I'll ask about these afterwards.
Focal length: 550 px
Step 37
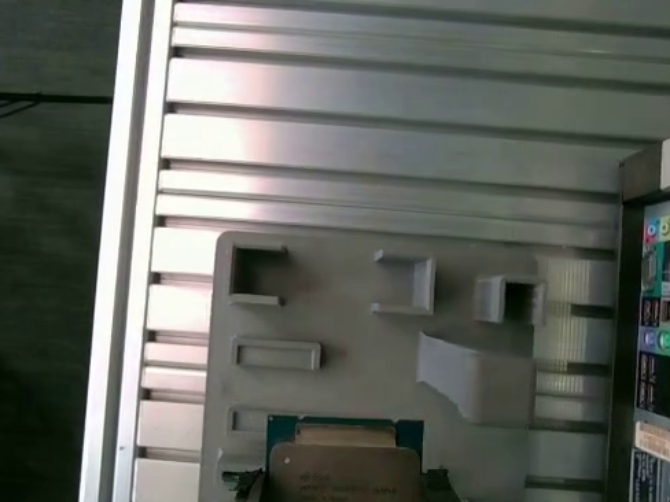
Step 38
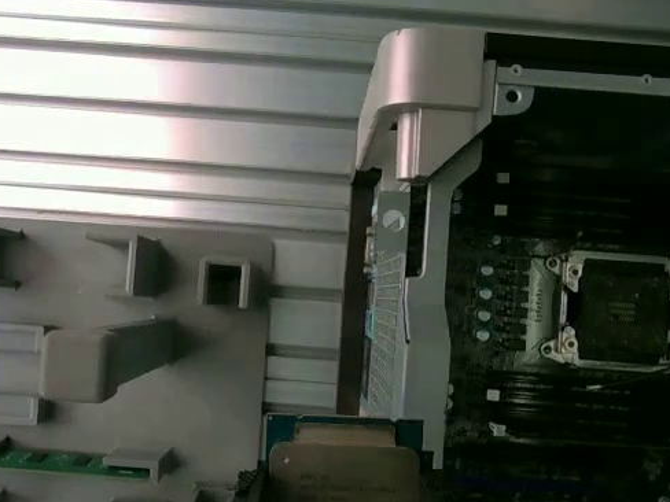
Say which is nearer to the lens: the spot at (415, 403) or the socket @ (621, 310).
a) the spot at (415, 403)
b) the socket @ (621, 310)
a)
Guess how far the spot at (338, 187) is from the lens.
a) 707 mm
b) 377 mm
b)
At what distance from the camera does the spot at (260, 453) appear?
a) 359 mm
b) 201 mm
a)
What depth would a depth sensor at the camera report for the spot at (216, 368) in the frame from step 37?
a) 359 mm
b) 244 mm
a)
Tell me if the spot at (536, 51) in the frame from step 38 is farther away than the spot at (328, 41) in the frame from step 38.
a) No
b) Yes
a)
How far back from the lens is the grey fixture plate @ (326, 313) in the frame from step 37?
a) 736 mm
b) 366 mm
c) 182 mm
b)
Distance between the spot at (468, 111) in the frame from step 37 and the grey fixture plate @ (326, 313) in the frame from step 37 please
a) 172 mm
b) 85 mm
a)
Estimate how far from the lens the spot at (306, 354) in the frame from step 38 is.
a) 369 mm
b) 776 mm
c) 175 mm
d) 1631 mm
a)
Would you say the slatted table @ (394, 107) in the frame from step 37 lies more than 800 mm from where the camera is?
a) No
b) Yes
a)
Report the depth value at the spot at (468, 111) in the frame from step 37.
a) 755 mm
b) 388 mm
b)
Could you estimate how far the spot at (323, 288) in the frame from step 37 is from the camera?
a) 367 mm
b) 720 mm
a)
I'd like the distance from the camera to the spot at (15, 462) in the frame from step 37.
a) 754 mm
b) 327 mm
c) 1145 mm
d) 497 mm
c)
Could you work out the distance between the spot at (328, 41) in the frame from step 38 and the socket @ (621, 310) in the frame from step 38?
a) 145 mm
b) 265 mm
b)
